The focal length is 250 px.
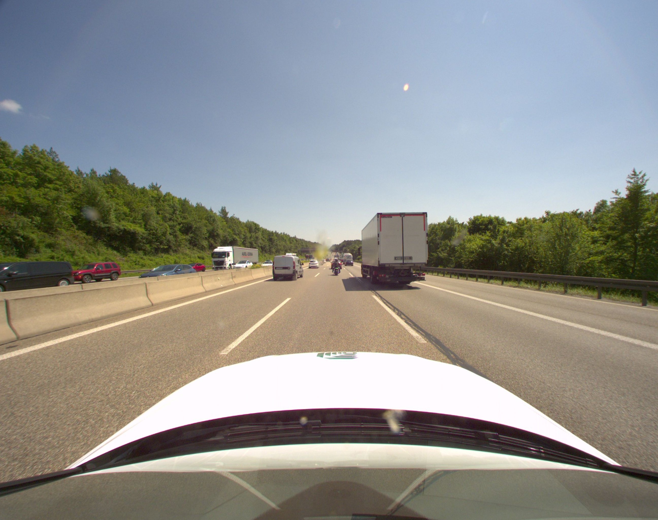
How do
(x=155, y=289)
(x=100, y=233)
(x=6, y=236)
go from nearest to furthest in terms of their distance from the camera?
1. (x=155, y=289)
2. (x=6, y=236)
3. (x=100, y=233)

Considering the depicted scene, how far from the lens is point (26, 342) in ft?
15.7

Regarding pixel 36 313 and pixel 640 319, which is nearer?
pixel 36 313

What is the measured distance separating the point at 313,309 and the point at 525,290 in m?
10.2

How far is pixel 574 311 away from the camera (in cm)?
685

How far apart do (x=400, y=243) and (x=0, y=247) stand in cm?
3852

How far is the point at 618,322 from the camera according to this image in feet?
18.2

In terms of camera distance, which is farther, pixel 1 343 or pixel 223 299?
pixel 223 299

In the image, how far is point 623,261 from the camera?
16.2 m

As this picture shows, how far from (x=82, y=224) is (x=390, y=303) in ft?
159

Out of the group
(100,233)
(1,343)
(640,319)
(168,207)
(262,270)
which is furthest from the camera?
(168,207)

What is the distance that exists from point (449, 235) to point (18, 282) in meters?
41.4

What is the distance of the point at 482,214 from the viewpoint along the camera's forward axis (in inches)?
1658

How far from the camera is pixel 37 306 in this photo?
536 cm

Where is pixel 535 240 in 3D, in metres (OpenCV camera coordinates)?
(16.45, -1.48, 20.05)

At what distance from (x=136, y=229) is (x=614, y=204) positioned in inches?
2193

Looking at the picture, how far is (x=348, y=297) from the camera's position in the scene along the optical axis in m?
9.94

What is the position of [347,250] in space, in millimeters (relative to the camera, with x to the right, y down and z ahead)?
(4100, -2397, 72369)

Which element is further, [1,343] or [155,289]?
[155,289]

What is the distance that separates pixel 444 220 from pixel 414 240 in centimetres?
2861

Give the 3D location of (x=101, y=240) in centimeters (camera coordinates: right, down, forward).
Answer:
(-3476, -266, 3680)

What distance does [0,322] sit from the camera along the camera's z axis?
15.7 ft

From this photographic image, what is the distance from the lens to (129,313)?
7.34 meters
